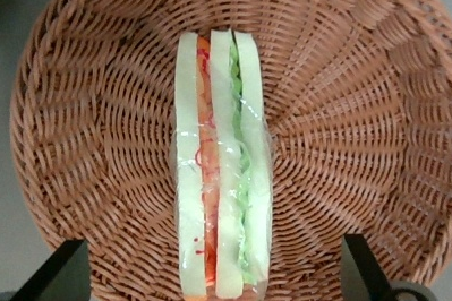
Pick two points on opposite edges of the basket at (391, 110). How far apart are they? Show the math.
Actual size ~ 28.9 cm
Edge pixels: (47, 242), (446, 13)
Size in pixels = sqrt((446 - 47)**2 + (242 - 13)**2) = 460 px
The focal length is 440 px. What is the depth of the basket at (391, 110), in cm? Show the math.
Distance from the camera = focal length * actual size / size in pixels = 440 * 28.9 / 460 = 27.6 cm
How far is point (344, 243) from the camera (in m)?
0.142
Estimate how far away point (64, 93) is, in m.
0.284
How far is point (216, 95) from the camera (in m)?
0.250
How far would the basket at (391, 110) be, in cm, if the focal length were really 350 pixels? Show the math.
Distance from the camera = focal length * actual size / size in pixels = 350 * 28.9 / 460 = 22.0 cm
